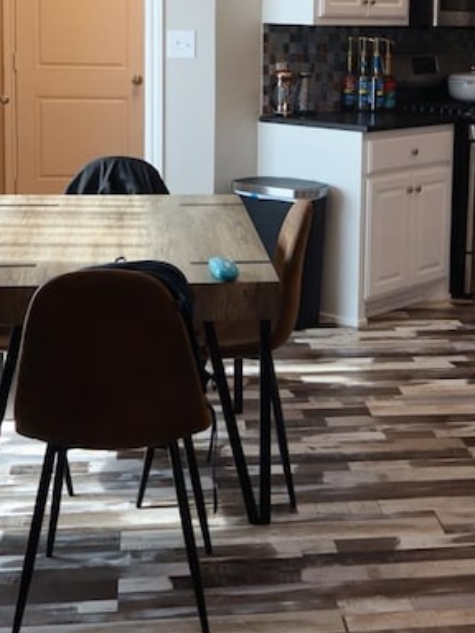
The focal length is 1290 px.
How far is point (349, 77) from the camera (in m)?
6.418
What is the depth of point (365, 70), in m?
6.363
